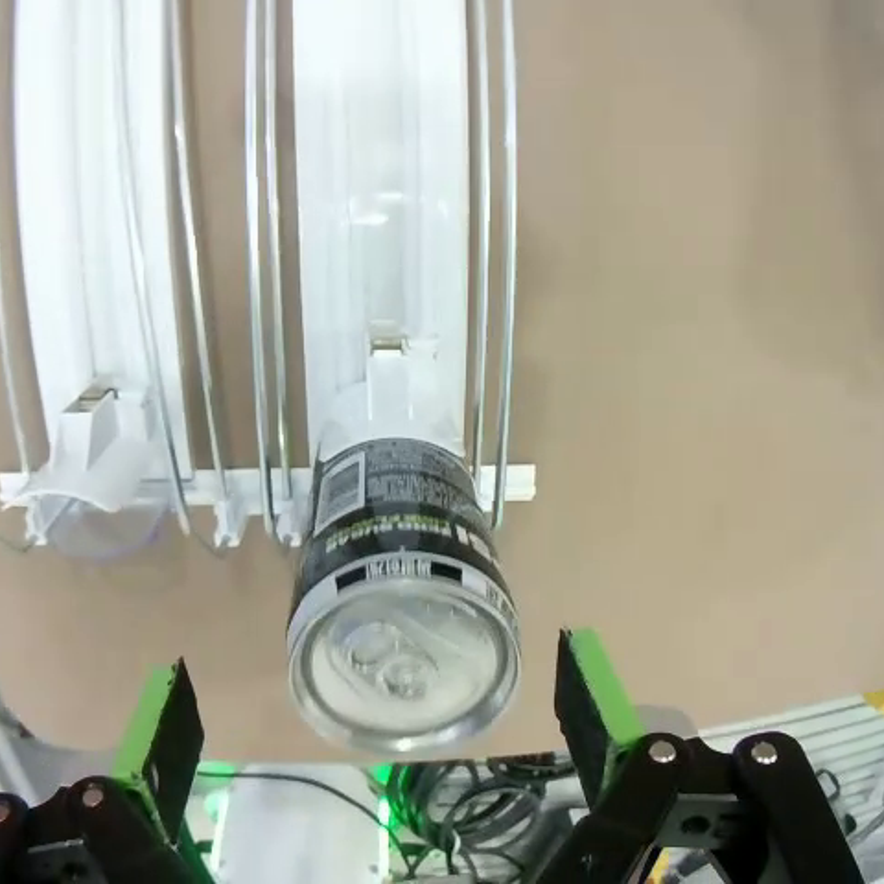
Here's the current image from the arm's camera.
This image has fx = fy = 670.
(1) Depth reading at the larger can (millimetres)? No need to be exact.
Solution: 144
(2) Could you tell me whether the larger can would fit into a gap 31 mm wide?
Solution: no
